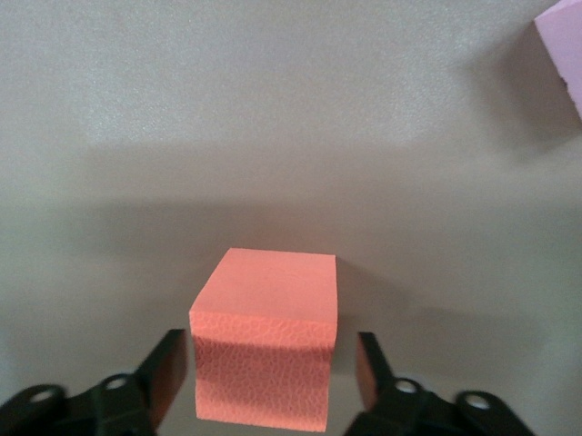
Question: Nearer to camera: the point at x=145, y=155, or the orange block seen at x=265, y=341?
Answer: orange block seen at x=265, y=341

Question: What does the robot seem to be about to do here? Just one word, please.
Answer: Grasping

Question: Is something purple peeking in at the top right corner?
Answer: Yes, partly in view.

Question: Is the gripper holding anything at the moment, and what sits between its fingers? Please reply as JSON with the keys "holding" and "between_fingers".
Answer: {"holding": null, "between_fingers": "coral-coloured block"}

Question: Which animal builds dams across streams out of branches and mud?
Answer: The beaver

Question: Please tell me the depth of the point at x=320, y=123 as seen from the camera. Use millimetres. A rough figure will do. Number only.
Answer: 172

